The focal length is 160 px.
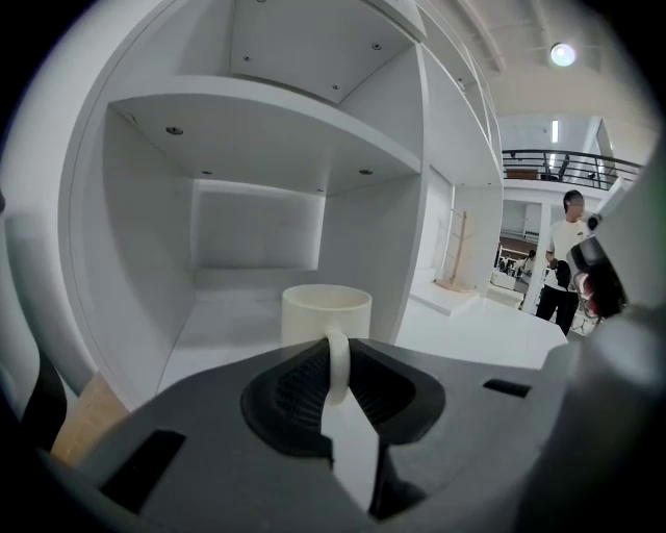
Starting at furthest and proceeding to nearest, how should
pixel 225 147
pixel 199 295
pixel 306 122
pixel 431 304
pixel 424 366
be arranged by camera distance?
pixel 431 304, pixel 199 295, pixel 225 147, pixel 306 122, pixel 424 366

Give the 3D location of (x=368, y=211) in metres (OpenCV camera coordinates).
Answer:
(0.047, -0.074, 0.207)

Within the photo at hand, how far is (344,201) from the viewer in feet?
0.850

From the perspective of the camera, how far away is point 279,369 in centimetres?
6.3

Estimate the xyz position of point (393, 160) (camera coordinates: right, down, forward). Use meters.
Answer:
(0.054, -0.096, 0.123)

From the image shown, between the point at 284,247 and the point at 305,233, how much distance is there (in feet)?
0.185

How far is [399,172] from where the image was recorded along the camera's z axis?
5.69 inches

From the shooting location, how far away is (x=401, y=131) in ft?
0.492

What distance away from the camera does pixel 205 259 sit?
0.825 ft

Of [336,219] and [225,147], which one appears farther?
[336,219]

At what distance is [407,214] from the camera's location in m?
0.156

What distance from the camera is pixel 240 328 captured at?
0.214 m

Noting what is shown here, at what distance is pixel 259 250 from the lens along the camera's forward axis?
1.008 feet

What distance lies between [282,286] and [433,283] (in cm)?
63.1

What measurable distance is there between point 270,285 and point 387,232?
0.257m

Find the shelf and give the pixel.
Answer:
(266, 109)

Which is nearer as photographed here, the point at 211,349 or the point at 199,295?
the point at 211,349

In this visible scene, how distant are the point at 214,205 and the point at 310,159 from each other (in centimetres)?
22.1
